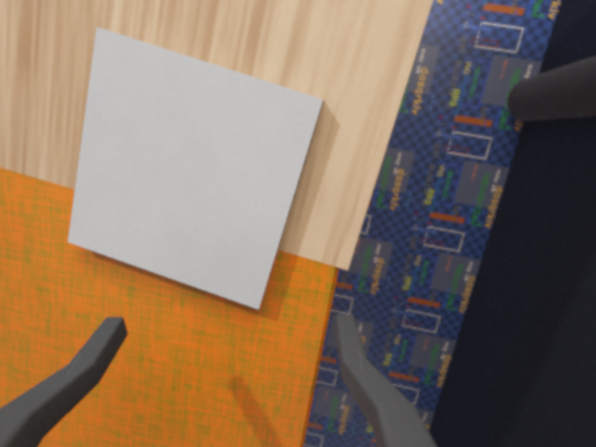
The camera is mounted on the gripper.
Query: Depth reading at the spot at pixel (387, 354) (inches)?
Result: 38.0 in
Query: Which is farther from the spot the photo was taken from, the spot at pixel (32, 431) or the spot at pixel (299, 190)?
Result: the spot at pixel (299, 190)
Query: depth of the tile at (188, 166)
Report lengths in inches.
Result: 6.7 in
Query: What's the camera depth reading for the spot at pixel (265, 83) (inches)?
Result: 6.1 in
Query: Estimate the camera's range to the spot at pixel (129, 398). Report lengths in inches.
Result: 8.7 in
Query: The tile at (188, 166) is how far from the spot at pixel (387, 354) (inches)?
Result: 36.5 in
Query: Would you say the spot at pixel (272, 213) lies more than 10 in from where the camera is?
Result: no
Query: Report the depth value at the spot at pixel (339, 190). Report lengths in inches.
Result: 6.7 in
